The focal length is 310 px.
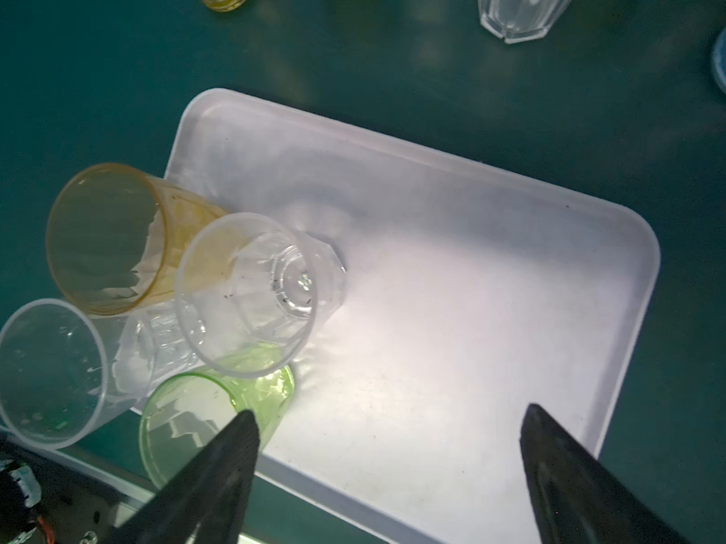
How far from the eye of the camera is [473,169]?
0.22m

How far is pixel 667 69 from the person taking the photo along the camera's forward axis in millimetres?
195

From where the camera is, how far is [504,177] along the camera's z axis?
0.22 metres

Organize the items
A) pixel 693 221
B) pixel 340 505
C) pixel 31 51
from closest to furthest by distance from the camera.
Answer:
pixel 693 221, pixel 340 505, pixel 31 51

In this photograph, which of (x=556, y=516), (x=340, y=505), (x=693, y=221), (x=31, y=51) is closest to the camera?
(x=556, y=516)

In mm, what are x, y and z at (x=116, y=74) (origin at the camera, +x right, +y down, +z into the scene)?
(-232, -175, 293)

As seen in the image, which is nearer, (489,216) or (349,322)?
(489,216)

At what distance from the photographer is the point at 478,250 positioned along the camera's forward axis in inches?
8.93

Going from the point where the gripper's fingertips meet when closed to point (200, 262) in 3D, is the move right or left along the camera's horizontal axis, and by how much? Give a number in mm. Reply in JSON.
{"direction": "left", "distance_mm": 100}

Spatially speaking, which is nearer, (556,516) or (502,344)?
(556,516)

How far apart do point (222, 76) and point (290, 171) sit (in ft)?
0.35

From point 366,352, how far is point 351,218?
0.10 metres

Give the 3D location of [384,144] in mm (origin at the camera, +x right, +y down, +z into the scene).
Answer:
(18, -96, 237)

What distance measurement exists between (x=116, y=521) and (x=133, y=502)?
0.02m

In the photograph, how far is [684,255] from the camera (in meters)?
0.20

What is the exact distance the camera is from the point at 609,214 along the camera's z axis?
205 mm

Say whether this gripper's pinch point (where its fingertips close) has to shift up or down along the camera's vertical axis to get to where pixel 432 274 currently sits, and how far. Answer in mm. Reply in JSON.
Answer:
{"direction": "up", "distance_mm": 43}

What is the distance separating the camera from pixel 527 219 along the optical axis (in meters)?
0.22

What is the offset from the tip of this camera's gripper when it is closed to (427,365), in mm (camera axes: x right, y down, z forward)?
(45, 23, 142)

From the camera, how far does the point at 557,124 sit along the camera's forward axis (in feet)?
0.70

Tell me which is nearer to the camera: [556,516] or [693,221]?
[556,516]

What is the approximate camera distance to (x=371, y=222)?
0.24 metres

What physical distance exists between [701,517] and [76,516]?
497 mm

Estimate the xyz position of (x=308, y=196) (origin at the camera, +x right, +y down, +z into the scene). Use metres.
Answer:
(-0.044, -0.060, 0.254)

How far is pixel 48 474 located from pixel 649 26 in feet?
1.99

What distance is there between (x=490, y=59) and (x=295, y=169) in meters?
0.17

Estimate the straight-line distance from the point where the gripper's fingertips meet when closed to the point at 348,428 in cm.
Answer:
17.5
